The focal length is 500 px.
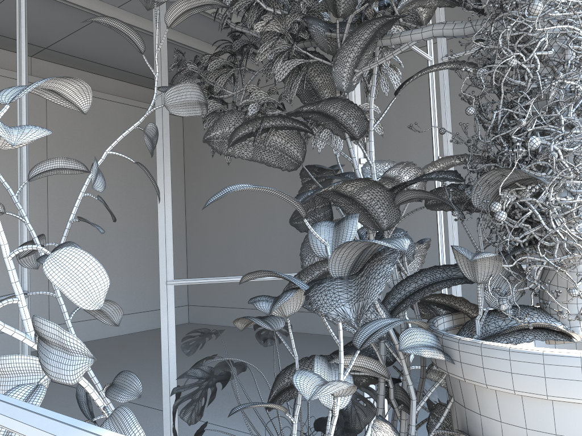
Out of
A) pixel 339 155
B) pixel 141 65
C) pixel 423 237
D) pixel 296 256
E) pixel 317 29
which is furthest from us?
pixel 141 65

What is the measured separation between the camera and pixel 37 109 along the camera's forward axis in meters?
7.19

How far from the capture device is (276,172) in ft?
25.9

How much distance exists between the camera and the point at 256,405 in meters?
0.88

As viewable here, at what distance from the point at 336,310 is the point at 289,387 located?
565 millimetres

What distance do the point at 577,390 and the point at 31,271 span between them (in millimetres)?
7415

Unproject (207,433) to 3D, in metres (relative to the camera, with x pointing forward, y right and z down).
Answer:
(3.53, -0.58, 1.51)

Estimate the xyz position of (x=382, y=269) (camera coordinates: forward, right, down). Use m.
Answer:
(0.71, 0.13, 0.07)

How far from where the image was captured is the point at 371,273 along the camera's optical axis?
0.72 meters

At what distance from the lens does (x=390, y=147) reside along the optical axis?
668cm

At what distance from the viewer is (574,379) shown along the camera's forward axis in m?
0.77

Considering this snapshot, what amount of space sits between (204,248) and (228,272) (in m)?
0.72

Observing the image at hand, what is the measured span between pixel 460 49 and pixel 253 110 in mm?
5554

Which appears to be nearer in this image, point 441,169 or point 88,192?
point 441,169

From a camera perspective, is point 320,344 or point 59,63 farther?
point 59,63

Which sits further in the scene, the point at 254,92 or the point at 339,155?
the point at 339,155

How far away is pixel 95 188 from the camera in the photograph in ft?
3.18

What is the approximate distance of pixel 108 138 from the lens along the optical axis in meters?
8.06

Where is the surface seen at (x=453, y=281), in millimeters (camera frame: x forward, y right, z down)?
(1082, 348, 136)

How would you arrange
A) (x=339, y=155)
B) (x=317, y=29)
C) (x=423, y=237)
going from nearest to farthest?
(x=317, y=29) → (x=339, y=155) → (x=423, y=237)

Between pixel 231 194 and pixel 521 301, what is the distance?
477cm

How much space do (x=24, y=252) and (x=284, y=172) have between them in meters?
6.80

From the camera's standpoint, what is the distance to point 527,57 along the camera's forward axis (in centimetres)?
97
